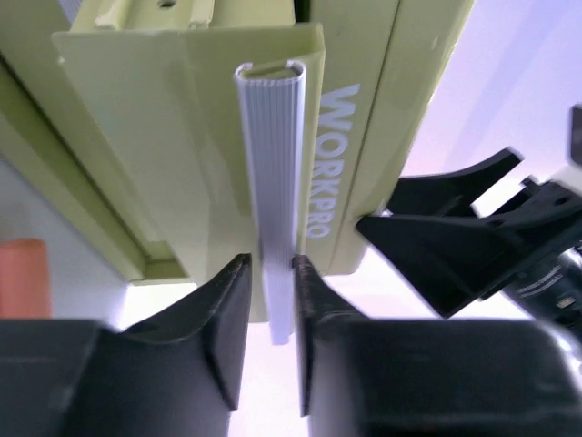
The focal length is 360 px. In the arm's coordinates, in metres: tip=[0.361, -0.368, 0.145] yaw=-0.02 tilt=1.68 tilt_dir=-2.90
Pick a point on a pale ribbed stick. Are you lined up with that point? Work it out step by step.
Pale ribbed stick: at (275, 173)
Going straight down, the gripper lands at: (271, 262)
Error right in the picture ≈ 0.025 m
Error up in the picture ≈ -0.055 m (measured parallel to the ground, though from here the point appears above the landing spot)
Picture right, in the arm's axes = (cos(yaw), sin(yaw)) = (cos(-0.02), sin(-0.02)) = (1.000, -0.020)
Picture up, in the arm's axes = (-sin(yaw), cos(yaw)) = (0.020, 1.000)
Move = error right × picture right + error up × picture up = 0.025 × (1.000, -0.020) + (-0.055) × (0.020, 1.000) = (0.024, -0.056) m
New position = tip + move = (0.361, -0.368) + (0.024, -0.056) = (0.385, -0.424) m
Distance to move = √(0.024² + (-0.056)²) = 0.061 m
Lined up (within 0.02 m)? 0.061 ≥ 0.02, so no
